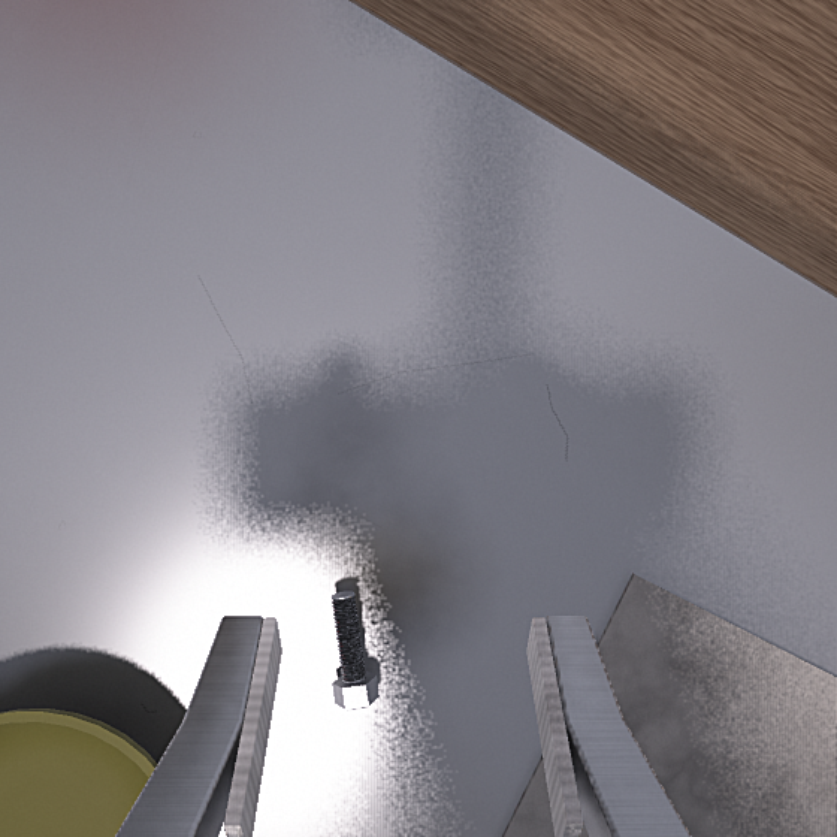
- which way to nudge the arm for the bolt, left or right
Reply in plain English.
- Horizontally, the bolt is offset from the gripper to the left.
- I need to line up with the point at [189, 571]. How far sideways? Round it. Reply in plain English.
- To be in line with the point at [189, 571], the fingertips should slide 7 centimeters to the left.
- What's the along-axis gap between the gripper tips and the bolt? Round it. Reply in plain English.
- Depth-wise, along the approach, the bolt lies in front of the fingers by 6 centimeters.
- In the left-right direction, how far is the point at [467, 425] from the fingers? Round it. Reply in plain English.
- With respect to the gripper tips, the lateral displacement of the point at [467, 425] is 2 centimeters to the right.
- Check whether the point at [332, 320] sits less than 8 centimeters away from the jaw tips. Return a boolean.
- False
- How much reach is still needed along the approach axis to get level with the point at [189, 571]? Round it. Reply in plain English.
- Along the gripper's pointing direction, the point at [189, 571] lies ahead of the fingertips by 8 centimeters.
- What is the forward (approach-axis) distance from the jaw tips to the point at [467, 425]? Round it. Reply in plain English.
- The forward offset of the point at [467, 425] from the gripper's fingertips along the approach axis is 11 centimeters.
